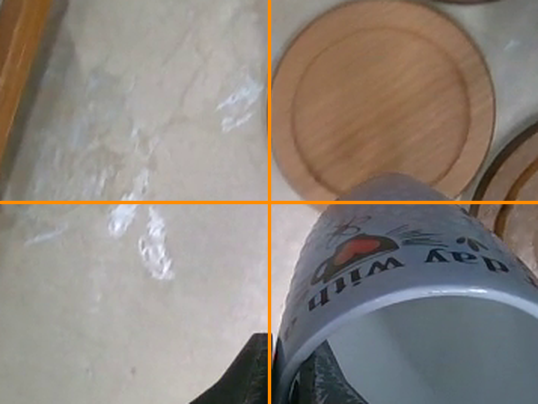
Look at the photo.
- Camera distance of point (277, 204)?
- about 25.2 cm
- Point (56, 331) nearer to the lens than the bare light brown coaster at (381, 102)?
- no
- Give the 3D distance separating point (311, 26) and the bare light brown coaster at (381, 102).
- about 4.0 cm
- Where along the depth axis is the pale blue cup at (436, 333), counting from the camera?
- about 17.0 cm
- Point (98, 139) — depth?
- about 25.4 cm
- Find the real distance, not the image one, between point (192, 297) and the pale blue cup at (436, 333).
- about 13.1 cm
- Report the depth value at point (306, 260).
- about 15.0 cm
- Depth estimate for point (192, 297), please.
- about 26.9 cm
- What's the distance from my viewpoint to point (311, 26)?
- about 22.6 cm
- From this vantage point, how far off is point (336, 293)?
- about 11.8 cm
